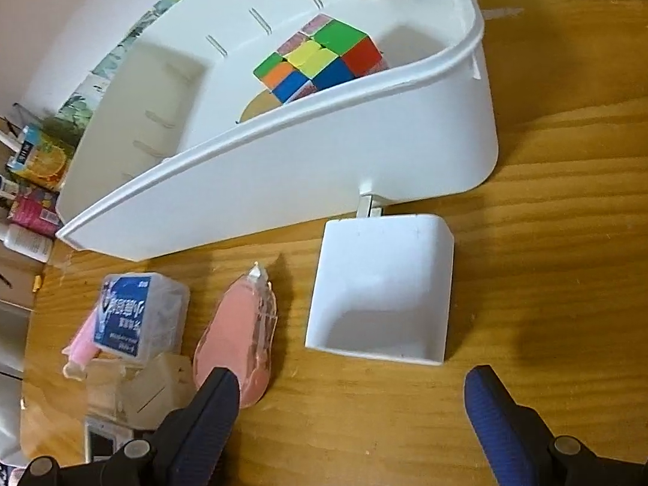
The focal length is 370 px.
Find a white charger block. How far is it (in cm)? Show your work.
Pixel: (381, 289)
Edges: (373, 359), (394, 216)
Span in the image = √((394 − 373)² + (359 − 216)²) = 145 px
Actual span ≈ 5.6 cm
Distance = focal length × actual span ÷ span in the image = 370 × 5.6 ÷ 145 = 14.3 cm
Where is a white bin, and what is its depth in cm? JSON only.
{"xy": [324, 163], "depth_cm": 13.9}
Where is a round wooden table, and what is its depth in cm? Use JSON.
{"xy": [618, 211], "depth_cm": 13.1}
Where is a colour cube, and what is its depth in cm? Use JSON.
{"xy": [318, 58], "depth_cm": 16.2}
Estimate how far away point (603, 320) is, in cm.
12.4
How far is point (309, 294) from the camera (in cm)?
19.2
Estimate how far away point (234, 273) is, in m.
0.22
